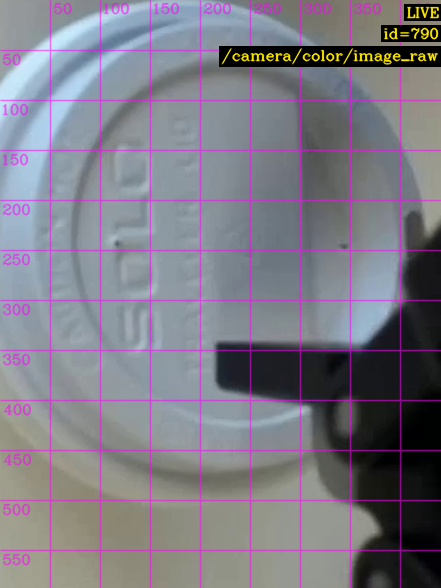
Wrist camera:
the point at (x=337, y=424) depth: 12.2 centimetres
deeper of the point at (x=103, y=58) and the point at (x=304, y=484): the point at (x=304, y=484)
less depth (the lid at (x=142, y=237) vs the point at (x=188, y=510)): the lid at (x=142, y=237)
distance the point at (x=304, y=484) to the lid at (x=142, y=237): 20.2 centimetres
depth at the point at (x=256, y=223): 18.4 centimetres
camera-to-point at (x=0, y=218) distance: 16.5 centimetres
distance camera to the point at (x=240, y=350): 15.1 centimetres
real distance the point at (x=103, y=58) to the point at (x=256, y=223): 3.8 centimetres
